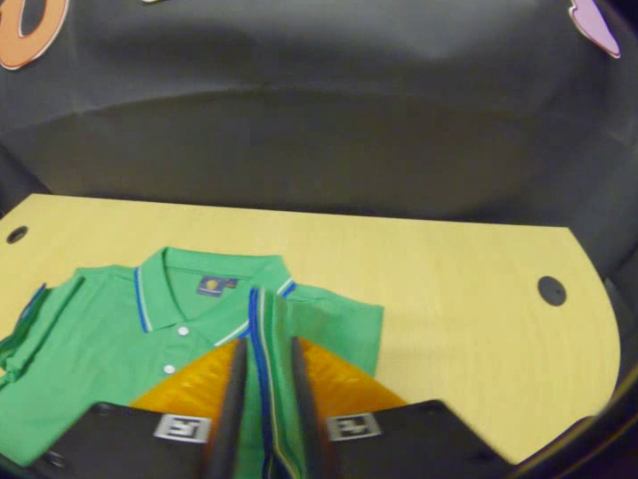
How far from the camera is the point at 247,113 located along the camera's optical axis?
11.96 inches

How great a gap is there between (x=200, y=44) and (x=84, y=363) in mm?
414

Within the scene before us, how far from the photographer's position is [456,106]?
0.891 feet

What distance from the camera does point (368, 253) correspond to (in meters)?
0.345

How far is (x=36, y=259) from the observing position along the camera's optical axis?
282mm

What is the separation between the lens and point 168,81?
0.268m

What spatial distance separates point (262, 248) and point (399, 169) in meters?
0.207

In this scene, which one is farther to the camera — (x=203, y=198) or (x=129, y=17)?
(x=203, y=198)

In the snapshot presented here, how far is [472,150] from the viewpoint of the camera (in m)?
0.310

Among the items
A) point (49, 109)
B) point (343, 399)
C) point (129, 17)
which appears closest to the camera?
point (343, 399)

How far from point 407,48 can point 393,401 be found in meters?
0.332

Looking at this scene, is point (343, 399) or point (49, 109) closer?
point (343, 399)

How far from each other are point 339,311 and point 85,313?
10.79 inches

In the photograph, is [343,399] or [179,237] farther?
[179,237]

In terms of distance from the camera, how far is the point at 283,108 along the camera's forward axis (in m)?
0.297

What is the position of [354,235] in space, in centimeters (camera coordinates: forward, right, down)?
(37.1, 4.7, -0.5)

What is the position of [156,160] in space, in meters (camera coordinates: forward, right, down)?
(0.360, -0.239, -0.132)

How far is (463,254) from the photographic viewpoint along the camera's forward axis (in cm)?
34.4

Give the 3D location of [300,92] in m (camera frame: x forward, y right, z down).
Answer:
(0.281, -0.014, -0.186)

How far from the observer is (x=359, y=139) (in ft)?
1.049

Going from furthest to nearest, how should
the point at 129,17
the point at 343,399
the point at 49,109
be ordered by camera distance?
the point at 49,109 > the point at 129,17 > the point at 343,399

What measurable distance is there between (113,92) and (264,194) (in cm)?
28.7

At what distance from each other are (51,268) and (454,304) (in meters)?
0.530
